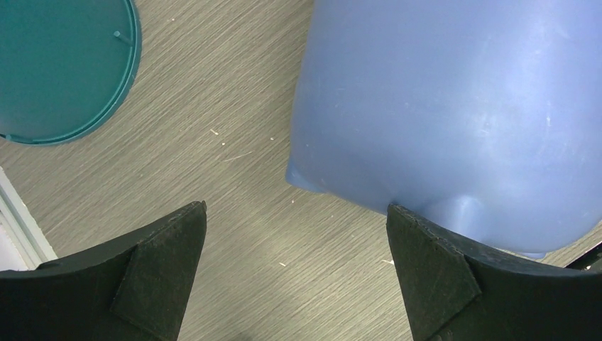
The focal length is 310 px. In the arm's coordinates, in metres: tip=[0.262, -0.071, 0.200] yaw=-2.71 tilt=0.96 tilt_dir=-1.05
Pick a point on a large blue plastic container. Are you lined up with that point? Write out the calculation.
Large blue plastic container: pixel (446, 123)
Going straight down, the gripper lands at: (318, 202)
Error right in the image: about 0.065 m
Error up in the image: about 0.036 m
Image right, in the arm's axes = (cos(yaw), sin(yaw)) = (cos(-2.71), sin(-2.71)) = (-0.908, -0.418)
Image up, in the arm's axes = (-sin(yaw), cos(yaw)) = (0.418, -0.908)
Move = error right * image right + error up * image up = 0.065 * (-0.908, -0.418) + 0.036 * (0.418, -0.908) = (-0.044, -0.060) m
New position = tip + move = (0.262, -0.071) + (-0.044, -0.060) = (0.218, -0.131) m
Distance to move = sqrt((-0.044)^2 + (-0.060)^2) = 0.074 m
Lined up (within 0.02 m)? 0.074 >= 0.02, so no
